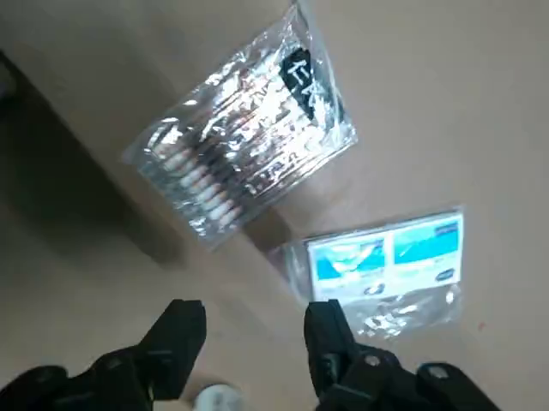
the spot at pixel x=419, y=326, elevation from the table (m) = 0.00
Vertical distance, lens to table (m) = 0.18
